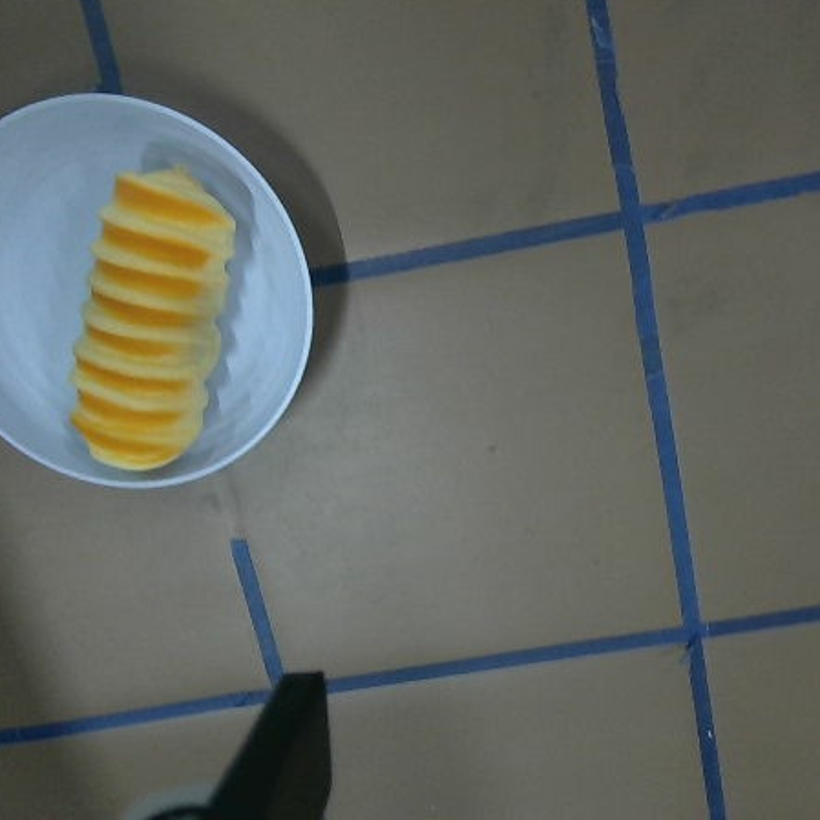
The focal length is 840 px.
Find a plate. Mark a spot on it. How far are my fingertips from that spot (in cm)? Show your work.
Where the fingertips would meet: at (581, 693), depth ≈ 16.0 cm
Plate: at (21, 199), depth ≈ 43.6 cm
Ahead = object depth - fingertip depth = 43.6 - 16.0 = 27.6 cm
Right of the fingertips ≈ -27.2 cm
Down from the fingertips ≈ -15.1 cm
Distance = sqrt(ahead^2 + right^2 + down^2) = sqrt(27.6^2 + (-27.2)^2 + (-15.1)^2) = 41.6 cm
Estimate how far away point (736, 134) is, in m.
0.419
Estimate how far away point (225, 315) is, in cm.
45.1
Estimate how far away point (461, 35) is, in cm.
41.3
